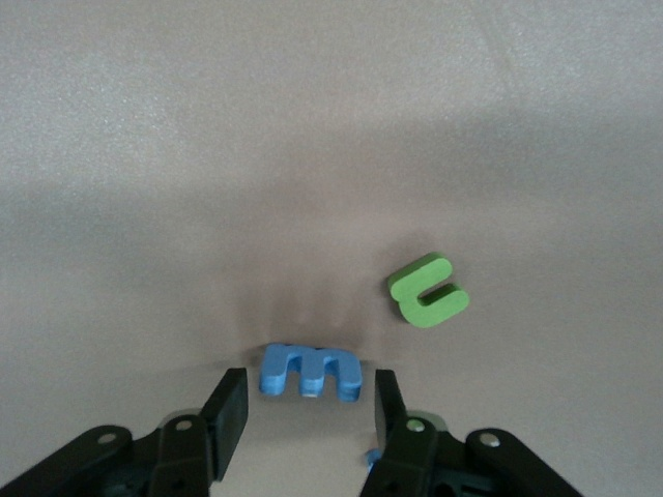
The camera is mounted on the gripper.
the green letter at [427, 290] range from camera: 15 cm
straight-line distance the point at [260, 405] to the green letter at [427, 290]: 8 cm
the point at [346, 233] or the point at [522, 437] nearer camera: the point at [346, 233]
distance from camera to the point at [477, 368]: 16 cm
the point at [260, 405] or the point at [235, 191] nearer camera: the point at [235, 191]
